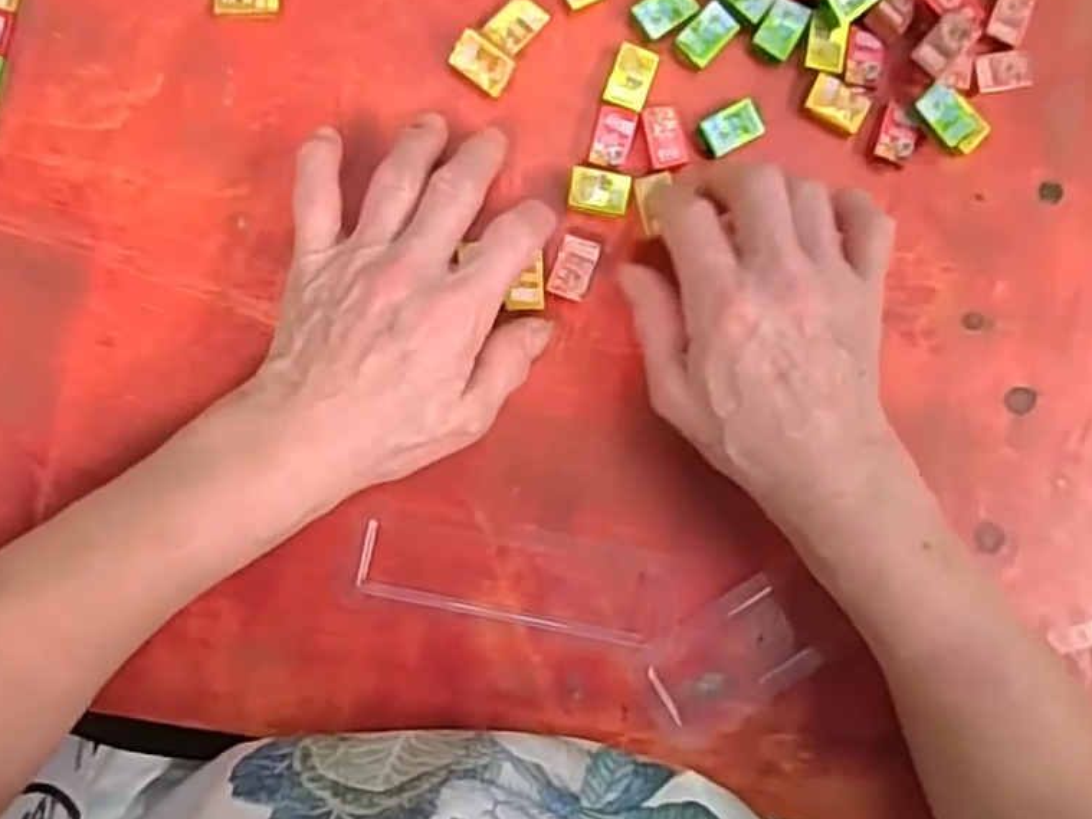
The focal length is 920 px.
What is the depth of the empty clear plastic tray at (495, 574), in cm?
38.3
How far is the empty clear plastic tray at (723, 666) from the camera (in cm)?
39.0
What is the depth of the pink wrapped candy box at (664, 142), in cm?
38.6
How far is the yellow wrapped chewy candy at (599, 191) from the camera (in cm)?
38.7
